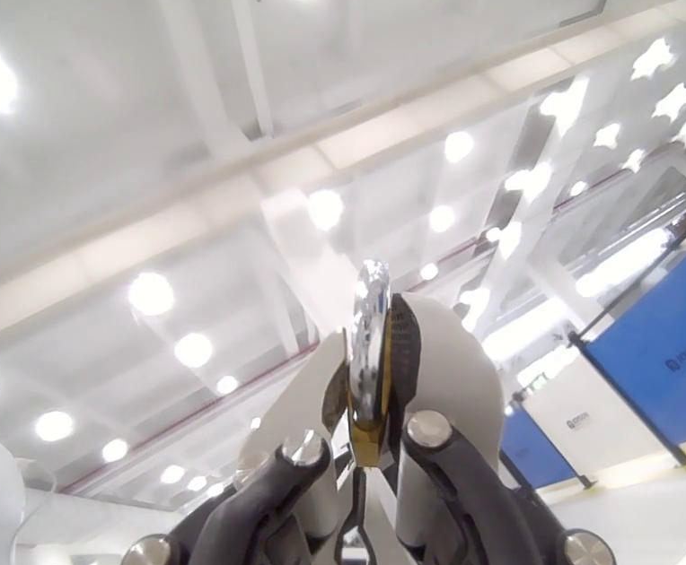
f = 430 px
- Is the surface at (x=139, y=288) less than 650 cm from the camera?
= Yes
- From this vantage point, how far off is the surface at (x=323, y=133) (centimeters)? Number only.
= 298.7
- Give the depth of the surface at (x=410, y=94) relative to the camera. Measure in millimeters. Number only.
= 3164
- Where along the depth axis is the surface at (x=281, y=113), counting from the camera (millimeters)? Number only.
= 2954
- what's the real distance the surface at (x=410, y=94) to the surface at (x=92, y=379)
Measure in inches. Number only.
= 128.2
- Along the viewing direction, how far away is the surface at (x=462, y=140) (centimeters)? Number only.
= 361.6
